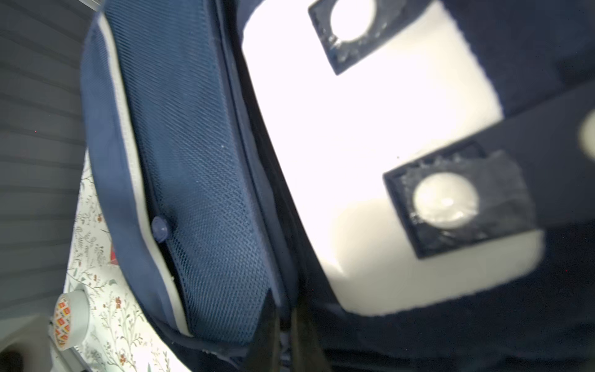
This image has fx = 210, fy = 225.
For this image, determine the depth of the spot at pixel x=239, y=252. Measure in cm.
10.2 cm

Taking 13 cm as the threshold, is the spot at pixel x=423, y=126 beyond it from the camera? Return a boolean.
false

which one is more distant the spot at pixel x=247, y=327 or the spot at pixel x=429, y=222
the spot at pixel x=247, y=327

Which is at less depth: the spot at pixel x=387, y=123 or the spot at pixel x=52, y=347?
the spot at pixel x=387, y=123

